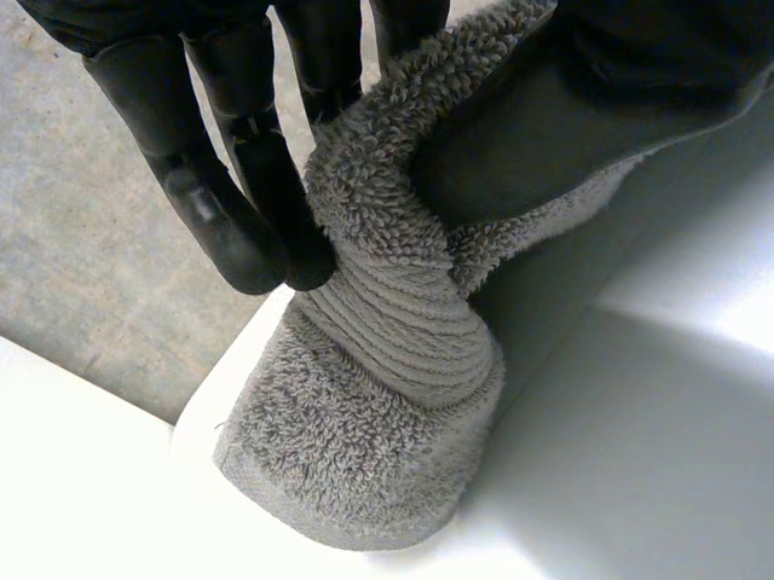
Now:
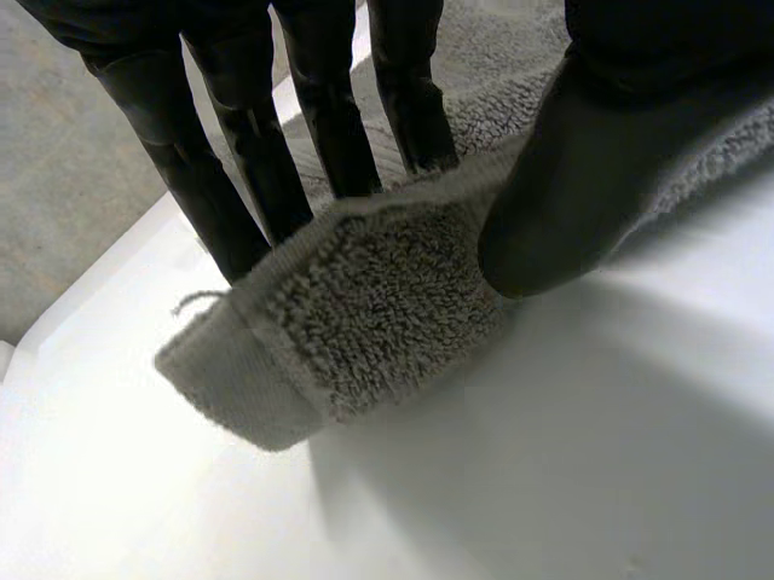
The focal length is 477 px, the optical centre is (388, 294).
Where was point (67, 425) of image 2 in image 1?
[229, 518]
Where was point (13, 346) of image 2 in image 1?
[173, 425]
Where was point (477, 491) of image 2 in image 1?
out of view
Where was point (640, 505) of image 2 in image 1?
out of view
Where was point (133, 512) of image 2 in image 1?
out of view
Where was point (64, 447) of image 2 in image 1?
[230, 541]
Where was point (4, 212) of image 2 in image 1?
[159, 310]
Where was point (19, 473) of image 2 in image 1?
[195, 560]
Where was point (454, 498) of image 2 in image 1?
out of view
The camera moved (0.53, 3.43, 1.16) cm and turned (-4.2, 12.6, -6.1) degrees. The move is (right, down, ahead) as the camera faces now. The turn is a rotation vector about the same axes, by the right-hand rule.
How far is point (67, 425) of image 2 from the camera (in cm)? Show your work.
In image 1: (229, 518)
Lens distortion: small
Without the rotation = (229, 518) rotated by (4.2, -12.6, 6.1) degrees = (85, 473)
Parallax in y = 473 - 425 = 48 px
Pixels from centre = 473 - 294 = 179 px
Depth = (focal length * move down - pixels from centre * move ahead) / parallax = (477 * 3.43 - 179 * 1.16) / 48 = (1636.11 - 207.64) / 48 = 1428.47 / 48 = 29.8 cm
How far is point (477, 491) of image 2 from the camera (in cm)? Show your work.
In image 1: out of view, so can't triangulate
Estimated depth: about 11.3 cm
